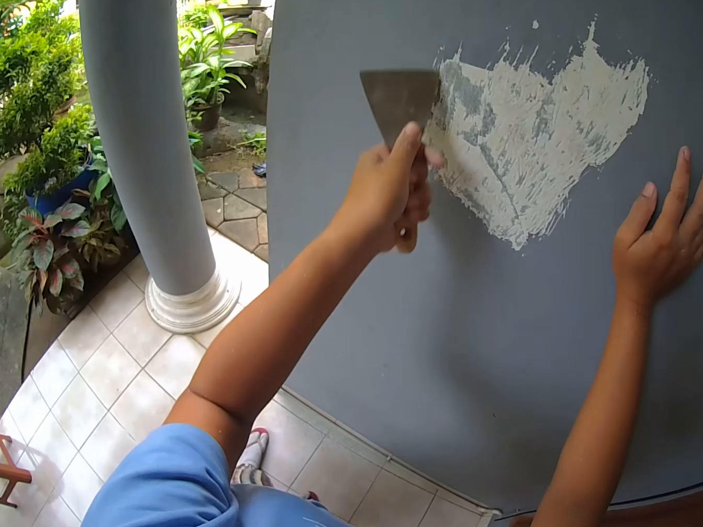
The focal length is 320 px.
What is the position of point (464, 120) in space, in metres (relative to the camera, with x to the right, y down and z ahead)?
(0.107, -0.139, 0.273)

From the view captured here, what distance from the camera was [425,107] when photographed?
26.4 cm

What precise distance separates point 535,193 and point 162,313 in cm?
160.9

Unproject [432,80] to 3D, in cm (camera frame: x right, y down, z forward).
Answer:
(7.4, -17.0, 25.4)

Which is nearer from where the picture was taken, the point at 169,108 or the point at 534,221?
the point at 534,221

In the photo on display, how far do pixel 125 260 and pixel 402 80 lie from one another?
1.831m

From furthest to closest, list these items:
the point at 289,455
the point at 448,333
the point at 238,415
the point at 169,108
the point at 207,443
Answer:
the point at 289,455
the point at 169,108
the point at 448,333
the point at 238,415
the point at 207,443

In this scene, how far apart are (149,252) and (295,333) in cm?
114.6

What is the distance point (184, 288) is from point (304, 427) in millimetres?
834

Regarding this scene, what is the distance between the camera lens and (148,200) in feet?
2.979

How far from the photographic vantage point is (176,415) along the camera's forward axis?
0.822 feet

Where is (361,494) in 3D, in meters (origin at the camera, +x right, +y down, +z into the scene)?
(0.045, 0.977, 1.101)

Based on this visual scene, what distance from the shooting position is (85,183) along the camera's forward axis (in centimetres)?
118.9

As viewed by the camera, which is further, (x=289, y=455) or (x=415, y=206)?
(x=289, y=455)

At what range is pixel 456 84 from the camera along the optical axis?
25.3 centimetres

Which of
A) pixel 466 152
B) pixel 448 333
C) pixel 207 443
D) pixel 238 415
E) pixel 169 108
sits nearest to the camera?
pixel 207 443

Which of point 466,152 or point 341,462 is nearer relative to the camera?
point 466,152

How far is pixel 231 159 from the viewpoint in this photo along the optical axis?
88.10 inches

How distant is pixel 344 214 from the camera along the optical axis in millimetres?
261

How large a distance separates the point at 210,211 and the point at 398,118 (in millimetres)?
1891

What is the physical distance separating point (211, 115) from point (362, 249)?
8.040ft

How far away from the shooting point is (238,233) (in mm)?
1802

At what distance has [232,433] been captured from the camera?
0.824 feet
